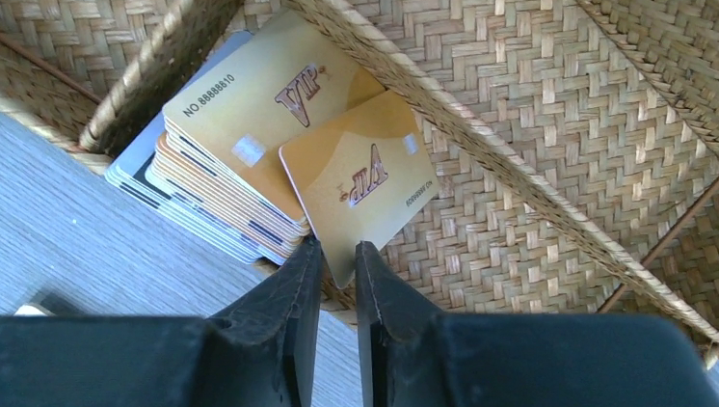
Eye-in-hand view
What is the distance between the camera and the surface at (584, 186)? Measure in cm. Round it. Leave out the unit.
22
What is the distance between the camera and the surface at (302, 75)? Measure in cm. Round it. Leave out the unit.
15
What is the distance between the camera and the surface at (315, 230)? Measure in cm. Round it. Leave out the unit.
14
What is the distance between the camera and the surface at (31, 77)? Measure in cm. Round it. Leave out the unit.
15
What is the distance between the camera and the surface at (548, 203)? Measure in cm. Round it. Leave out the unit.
17
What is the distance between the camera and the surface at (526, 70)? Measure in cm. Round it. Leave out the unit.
20
